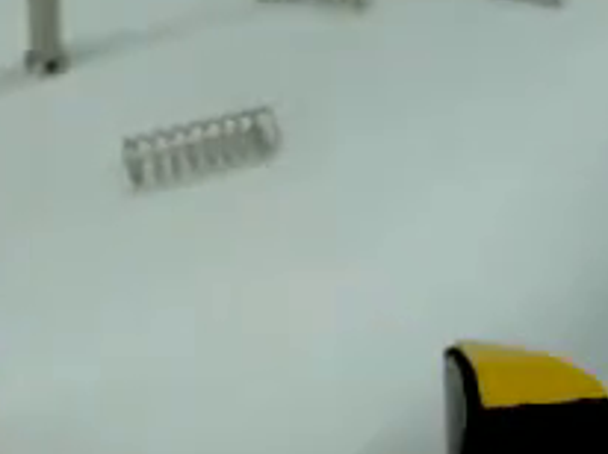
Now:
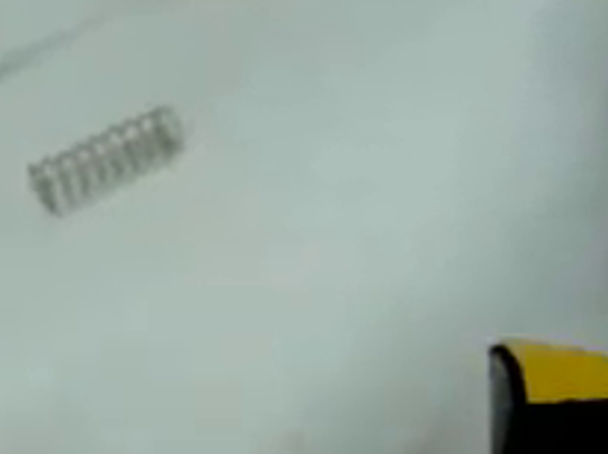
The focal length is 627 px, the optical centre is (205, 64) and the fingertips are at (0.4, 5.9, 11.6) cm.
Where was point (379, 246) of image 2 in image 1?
[448, 279]
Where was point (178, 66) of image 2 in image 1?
[282, 74]
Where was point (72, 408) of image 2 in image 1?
[129, 402]
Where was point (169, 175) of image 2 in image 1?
[262, 175]
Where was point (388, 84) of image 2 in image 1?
[477, 128]
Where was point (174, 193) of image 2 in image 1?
[263, 195]
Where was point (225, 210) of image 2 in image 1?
[308, 217]
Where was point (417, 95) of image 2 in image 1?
[503, 145]
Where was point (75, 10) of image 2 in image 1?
[188, 4]
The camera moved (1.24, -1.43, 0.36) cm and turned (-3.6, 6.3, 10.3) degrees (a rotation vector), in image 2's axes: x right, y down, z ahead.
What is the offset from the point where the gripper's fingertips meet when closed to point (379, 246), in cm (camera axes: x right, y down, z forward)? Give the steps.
Same point in image 1: (448, 279)
Lens distortion: too large to triangulate
Depth by eye: about 19.5 cm
Right of the camera: about 5.7 cm
Down from the camera: about 6.0 cm
Offset = (right, down, depth) - fingertips = (5.7, 6.0, 19.5) - (0.4, 5.9, 11.6) = (5.3, 0.1, 7.9) cm
Between the fingers? no
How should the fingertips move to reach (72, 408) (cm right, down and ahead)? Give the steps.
Same point in image 1: (129, 402)
Lens distortion: too large to triangulate
Depth by eye: about 15.3 cm
Right of the camera: about -3.7 cm
Down from the camera: about 9.6 cm
Offset = (right, down, depth) - fingertips = (-3.7, 9.6, 15.3) - (0.4, 5.9, 11.6) = (-4.1, 3.7, 3.7) cm
Between the fingers? no
